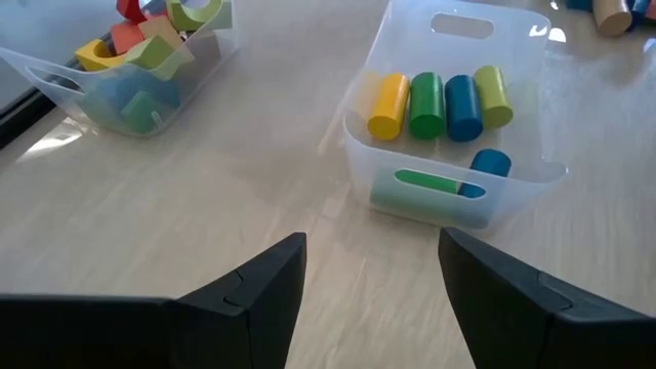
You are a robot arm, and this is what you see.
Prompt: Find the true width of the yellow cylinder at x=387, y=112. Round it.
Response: 3 cm

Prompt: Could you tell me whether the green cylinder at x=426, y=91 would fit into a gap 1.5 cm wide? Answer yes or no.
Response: no

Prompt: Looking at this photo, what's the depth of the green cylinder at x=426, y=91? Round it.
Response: 30 cm

